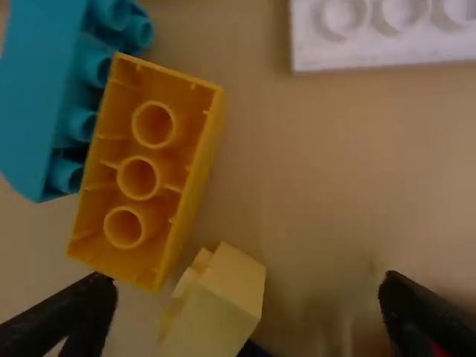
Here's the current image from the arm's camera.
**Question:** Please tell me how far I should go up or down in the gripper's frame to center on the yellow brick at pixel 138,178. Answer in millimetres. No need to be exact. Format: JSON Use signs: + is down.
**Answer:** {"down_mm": -35}

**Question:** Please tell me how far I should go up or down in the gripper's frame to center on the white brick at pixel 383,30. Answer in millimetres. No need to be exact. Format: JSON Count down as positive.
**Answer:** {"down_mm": -75}

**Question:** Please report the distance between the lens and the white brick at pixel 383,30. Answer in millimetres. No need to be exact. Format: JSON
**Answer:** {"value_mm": 83}

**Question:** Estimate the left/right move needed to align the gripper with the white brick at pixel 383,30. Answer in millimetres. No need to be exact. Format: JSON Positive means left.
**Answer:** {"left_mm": -40}

